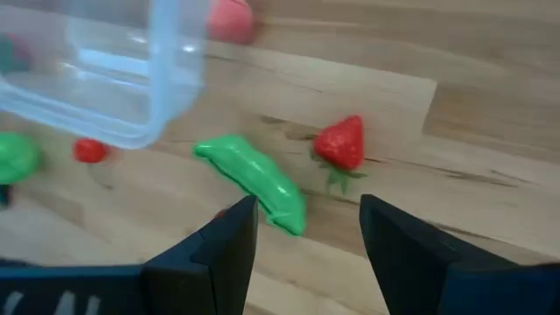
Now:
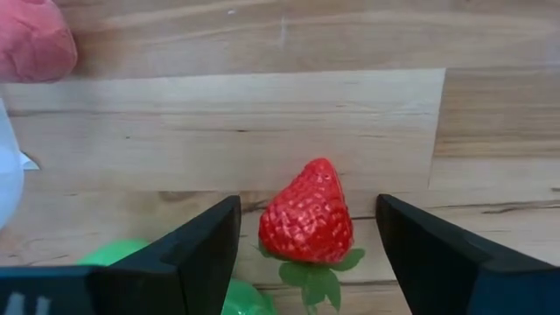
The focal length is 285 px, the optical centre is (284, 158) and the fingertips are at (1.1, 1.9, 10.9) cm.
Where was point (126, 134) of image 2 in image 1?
[258, 79]
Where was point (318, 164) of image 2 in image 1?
[353, 118]
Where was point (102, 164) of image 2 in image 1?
[240, 92]
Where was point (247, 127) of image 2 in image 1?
[322, 89]
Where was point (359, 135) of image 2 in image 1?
[381, 107]
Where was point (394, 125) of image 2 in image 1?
[402, 106]
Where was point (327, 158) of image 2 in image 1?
[359, 116]
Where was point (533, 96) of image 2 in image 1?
[488, 108]
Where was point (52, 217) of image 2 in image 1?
[203, 117]
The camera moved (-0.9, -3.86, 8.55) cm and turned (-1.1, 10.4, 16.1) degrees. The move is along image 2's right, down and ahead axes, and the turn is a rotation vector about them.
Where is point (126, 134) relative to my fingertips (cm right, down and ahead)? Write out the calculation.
Same point in image 1: (258, 79)
Lens distortion: small
Corrected for the turn = (258, 79) rotated by (1.1, -10.4, -16.1) degrees = (182, 88)
Parallax in x = 182 − 126 = 56 px
Pixels from centre = 182 − 284 = -102 px
Depth = (focal length × move right − pixels from centre × move ahead) ÷ parallax = (285 × (-0.9) − (-102) × 8.55) ÷ 56 = (-256.5 − (-872.1)) ÷ 56 = 615.6 ÷ 56 = 11.0 cm
Right of the camera = (x − centre x) × depth ÷ focal length = (126 − 284) × 11.0 ÷ 285 = -6.1 cm
Down from the camera = (y − centre y) × depth ÷ focal length = (134 − 158) × 11.0 ÷ 285 = -0.9 cm
From the fingertips = (right, down, depth) − fingertips = (-6.1, -0.9, 11.0) − (1.1, 1.9, 10.9) = (-7.2, -2.8, 0.1) cm
Would closing now pinch that exact spot? no
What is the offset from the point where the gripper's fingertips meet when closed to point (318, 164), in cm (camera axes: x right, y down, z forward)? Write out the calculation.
Same point in image 1: (353, 118)
Lens distortion: small
Corrected for the turn = (353, 118) rotated by (1.1, -10.4, -16.1) degrees = (287, 103)
Parallax in y = 103 − 164 = -61 px
Pixels from centre = 103 − 158 = -55 px
Depth = (focal length × move down − pixels from centre × move ahead) ÷ parallax = (285 × (-3.86) − (-55) × 8.55) ÷ (-61) = (-1100.1 − (-470.25)) ÷ (-61) = -629.85 ÷ (-61) = 10.3 cm
Right of the camera = (x − centre x) × depth ÷ focal length = (318 − 284) × 10.3 ÷ 285 = 1.2 cm
Down from the camera = (y − centre y) × depth ÷ focal length = (164 − 158) × 10.3 ÷ 285 = 0.2 cm
From the fingertips = (right, down, depth) − fingertips = (1.2, 0.2, 10.3) − (1.1, 1.9, 10.9) = (0.1, -1.7, -0.6) cm
Would closing now pinch that exact spot? maybe
